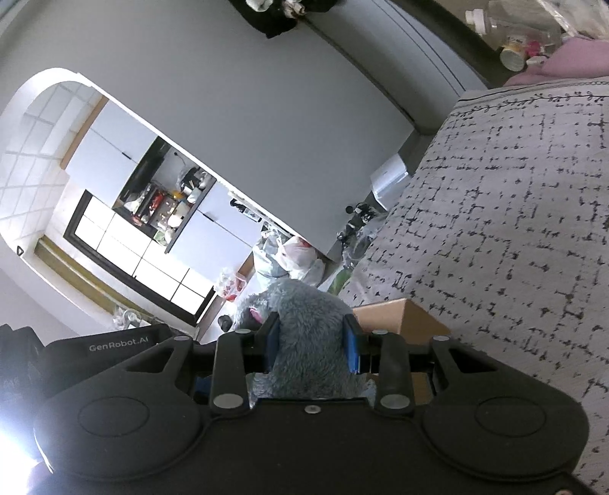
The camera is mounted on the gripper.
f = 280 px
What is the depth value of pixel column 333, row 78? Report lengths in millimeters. 1208 millimeters
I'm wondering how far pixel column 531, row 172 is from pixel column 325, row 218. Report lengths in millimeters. 1129 millimeters
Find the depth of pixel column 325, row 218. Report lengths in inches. 53.8 inches
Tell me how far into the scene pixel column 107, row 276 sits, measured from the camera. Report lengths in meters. 2.384 meters
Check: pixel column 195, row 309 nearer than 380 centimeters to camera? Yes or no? Yes
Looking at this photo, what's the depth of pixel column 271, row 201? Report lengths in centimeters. 126.5 centimeters
